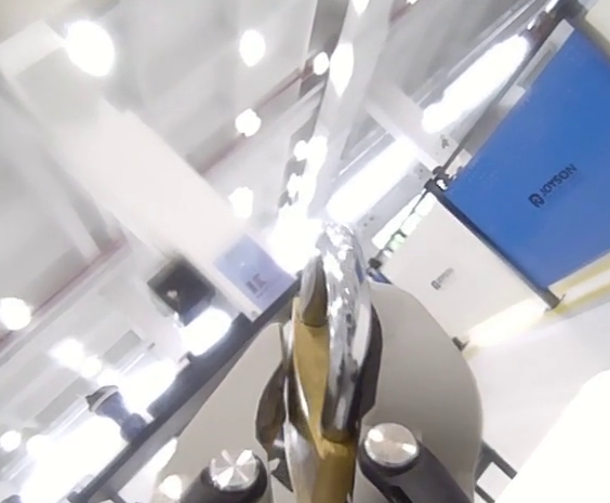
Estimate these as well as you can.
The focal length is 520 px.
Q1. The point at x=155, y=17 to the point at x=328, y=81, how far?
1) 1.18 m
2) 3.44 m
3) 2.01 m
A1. 3

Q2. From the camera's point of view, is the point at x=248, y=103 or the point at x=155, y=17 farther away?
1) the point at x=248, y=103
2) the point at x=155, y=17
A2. 1

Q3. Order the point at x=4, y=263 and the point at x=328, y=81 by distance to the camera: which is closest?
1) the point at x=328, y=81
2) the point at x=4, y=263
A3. 2

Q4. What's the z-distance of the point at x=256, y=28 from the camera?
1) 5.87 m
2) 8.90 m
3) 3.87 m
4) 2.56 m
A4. 3

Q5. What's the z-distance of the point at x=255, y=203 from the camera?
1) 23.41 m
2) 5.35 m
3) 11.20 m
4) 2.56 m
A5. 2

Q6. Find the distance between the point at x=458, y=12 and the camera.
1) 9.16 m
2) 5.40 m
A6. 2

